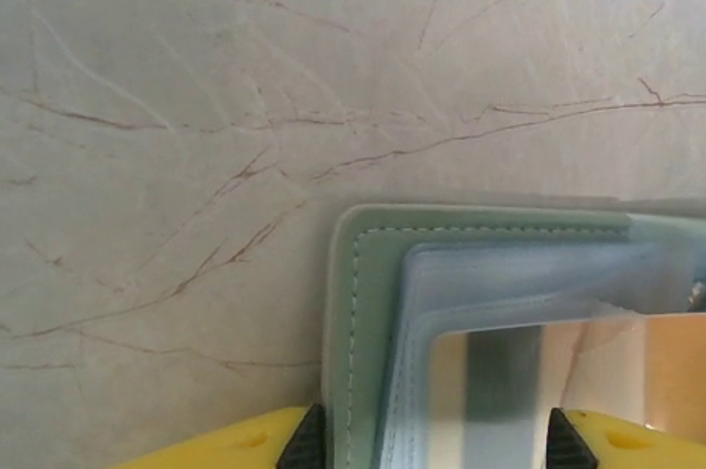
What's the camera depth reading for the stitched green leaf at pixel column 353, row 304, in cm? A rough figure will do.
9 centimeters
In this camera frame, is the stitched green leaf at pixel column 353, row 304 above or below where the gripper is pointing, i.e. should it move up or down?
Up
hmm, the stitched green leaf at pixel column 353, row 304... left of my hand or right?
Left
